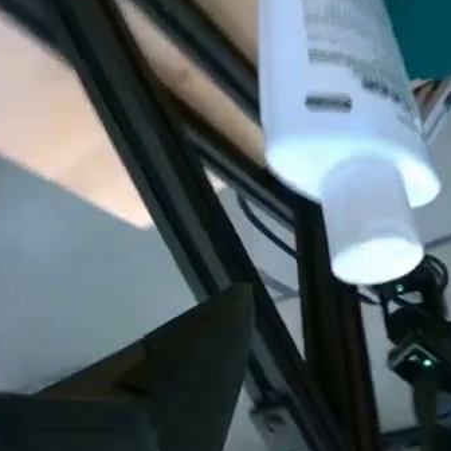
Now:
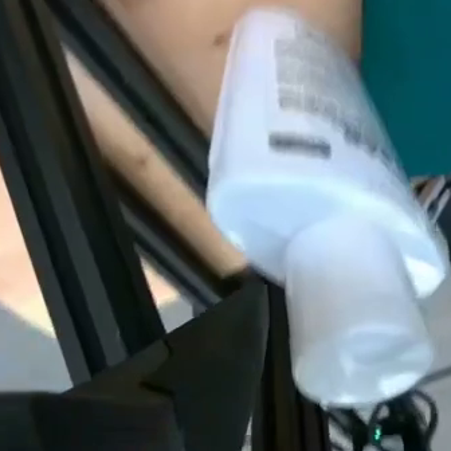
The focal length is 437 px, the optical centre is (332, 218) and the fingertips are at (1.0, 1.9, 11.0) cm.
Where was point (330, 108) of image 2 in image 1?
[350, 61]
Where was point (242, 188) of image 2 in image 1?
[289, 144]
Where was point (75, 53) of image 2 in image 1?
out of view
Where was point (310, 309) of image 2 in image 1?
[340, 225]
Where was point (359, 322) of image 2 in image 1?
[371, 234]
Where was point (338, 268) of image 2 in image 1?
[357, 197]
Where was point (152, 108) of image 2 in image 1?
[189, 28]
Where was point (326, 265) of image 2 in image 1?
[349, 194]
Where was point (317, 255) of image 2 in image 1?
[343, 188]
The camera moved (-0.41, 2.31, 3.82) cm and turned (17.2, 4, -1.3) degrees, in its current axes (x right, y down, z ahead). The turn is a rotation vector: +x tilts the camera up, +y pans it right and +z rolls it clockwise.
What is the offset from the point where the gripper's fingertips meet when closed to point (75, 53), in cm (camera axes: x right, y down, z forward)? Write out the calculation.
Match in image 1: out of view, so can't triangulate
Estimated depth ~ 18.9 cm
Right of the camera ~ -11.3 cm
Down from the camera ~ -7.3 cm
Offset = (right, down, depth) - fingertips = (-11.3, -7.3, 18.9) - (1.0, 1.9, 11.0) = (-12.3, -9.2, 7.9) cm
Between the fingers? no
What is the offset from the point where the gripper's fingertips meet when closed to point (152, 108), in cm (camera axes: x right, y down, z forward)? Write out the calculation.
Match in image 1: (189, 28)
Lens distortion: small
Corrected for the turn = (189, 28) rotated by (-17.2, -4, 1.3) degrees = (170, 164)
Parallax in y = 164 - 108 = 56 px
Pixels from centre = 164 - 218 = -54 px
Depth = (focal length * move down - pixels from centre * move ahead) / parallax = (437 * 2.31 - (-54) * 3.82) / 56 = (1009.47 - (-206.28)) / 56 = 1215.75 / 56 = 21.7 cm
Right of the camera ~ -9.1 cm
Down from the camera ~ -5.6 cm
Offset = (right, down, depth) - fingertips = (-9.1, -5.6, 21.7) - (1.0, 1.9, 11.0) = (-10.1, -7.5, 10.7) cm
Between the fingers? no
